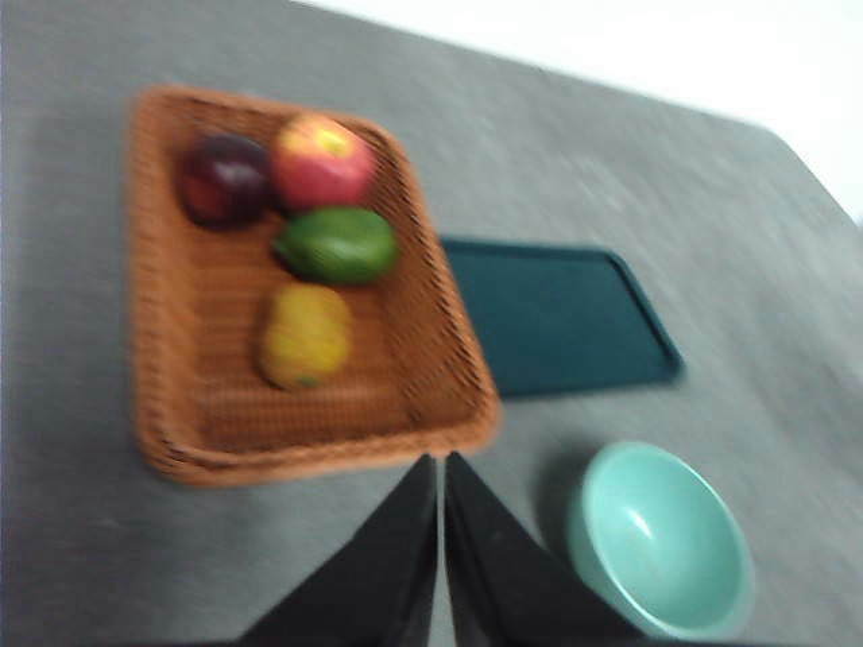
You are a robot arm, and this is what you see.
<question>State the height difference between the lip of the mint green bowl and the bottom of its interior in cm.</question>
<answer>5.4 centimeters</answer>
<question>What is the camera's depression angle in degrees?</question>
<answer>45°</answer>
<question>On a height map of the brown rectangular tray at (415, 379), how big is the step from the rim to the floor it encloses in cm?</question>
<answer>5.3 centimeters</answer>
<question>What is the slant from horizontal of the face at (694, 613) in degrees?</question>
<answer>63°</answer>
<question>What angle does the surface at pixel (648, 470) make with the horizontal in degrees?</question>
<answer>72°</answer>
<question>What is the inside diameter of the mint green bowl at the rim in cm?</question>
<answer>10.9 centimeters</answer>
